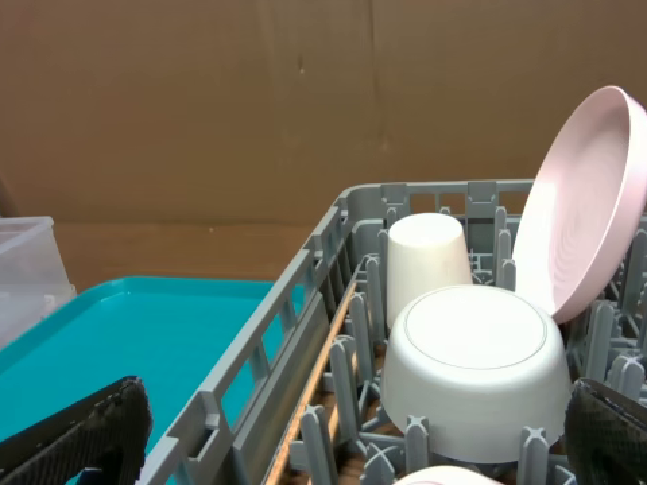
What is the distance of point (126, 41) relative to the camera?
659 mm

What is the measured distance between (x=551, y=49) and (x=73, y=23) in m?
0.672

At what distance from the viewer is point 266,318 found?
0.938ft

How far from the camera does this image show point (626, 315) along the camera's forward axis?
352 mm

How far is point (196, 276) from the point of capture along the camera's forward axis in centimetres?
58.2

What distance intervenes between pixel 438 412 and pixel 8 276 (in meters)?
0.456

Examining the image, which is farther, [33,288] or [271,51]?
[271,51]

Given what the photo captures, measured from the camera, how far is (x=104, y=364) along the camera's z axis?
43.4 centimetres

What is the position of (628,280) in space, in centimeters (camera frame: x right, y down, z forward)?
(26.2, 3.3, 35.4)

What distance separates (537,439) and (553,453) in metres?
0.087

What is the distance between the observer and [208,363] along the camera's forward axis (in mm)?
410

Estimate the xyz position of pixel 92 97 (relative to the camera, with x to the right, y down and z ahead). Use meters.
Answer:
(-0.370, -0.233, 0.727)

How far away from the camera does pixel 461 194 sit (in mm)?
482

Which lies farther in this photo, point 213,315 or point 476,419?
point 213,315

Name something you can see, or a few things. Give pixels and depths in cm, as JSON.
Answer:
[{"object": "upturned greyish-white bowl", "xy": [475, 356], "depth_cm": 22.6}]

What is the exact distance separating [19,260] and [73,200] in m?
0.411

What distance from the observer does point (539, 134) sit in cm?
52.9

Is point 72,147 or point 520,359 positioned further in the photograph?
point 72,147
